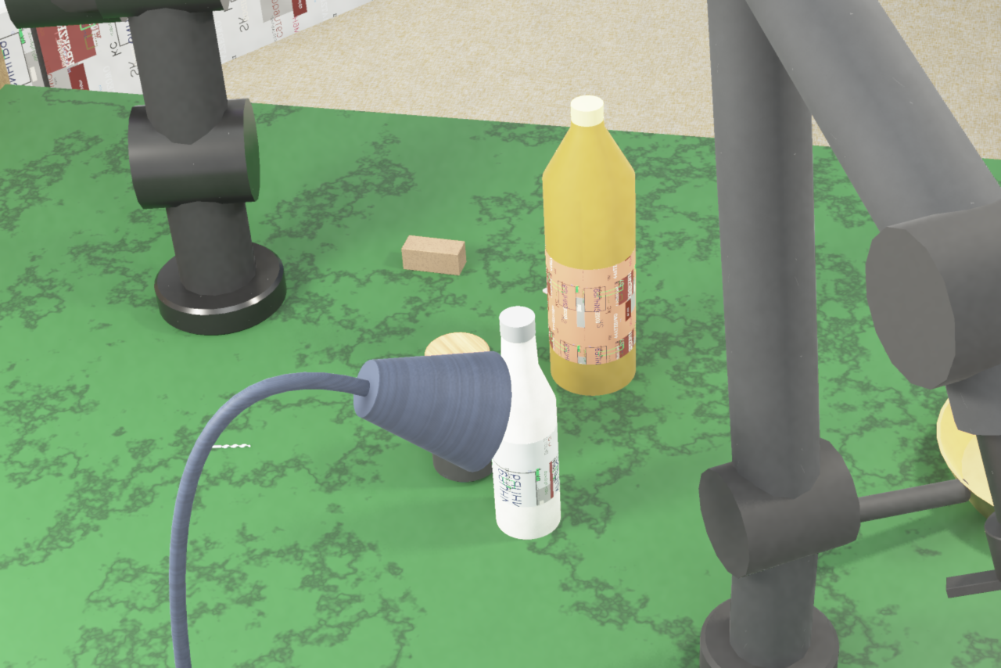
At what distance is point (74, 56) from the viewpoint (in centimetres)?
376.4

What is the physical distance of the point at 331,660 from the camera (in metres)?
1.408

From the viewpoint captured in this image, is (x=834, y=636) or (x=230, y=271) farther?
(x=230, y=271)

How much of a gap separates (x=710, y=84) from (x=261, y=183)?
200.5cm

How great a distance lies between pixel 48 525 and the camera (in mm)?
1563

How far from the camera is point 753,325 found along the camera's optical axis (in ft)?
3.820

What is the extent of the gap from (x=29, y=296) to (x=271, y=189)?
32.7 cm

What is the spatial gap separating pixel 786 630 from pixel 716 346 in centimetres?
47.9

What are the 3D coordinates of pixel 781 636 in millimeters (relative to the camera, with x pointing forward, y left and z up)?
(1308, -223, -239)

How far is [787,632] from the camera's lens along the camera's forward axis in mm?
1307

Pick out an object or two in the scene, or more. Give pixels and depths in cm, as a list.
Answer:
- box (434, 255): 185.0 cm

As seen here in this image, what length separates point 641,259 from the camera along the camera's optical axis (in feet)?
6.119

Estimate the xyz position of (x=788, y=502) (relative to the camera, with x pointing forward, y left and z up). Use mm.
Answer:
(1226, -214, -125)

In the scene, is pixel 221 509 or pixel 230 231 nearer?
pixel 221 509

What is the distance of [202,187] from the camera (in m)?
1.696

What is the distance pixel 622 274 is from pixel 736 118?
0.513 m

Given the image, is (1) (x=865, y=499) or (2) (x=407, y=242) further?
(2) (x=407, y=242)

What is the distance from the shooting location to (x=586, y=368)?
1655 mm
